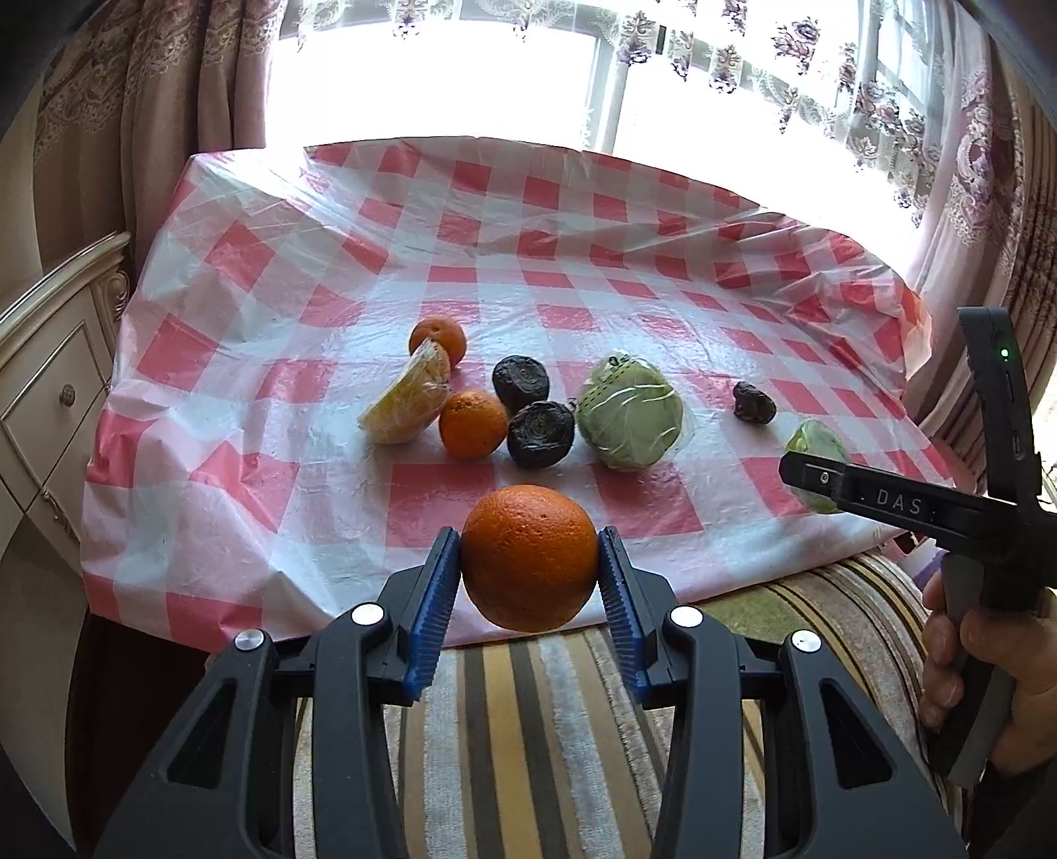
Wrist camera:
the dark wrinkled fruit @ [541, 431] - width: 4 centimeters.
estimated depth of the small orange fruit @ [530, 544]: 10 centimeters.
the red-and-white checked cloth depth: 16 centimeters.
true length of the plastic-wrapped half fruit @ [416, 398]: 6 centimeters.
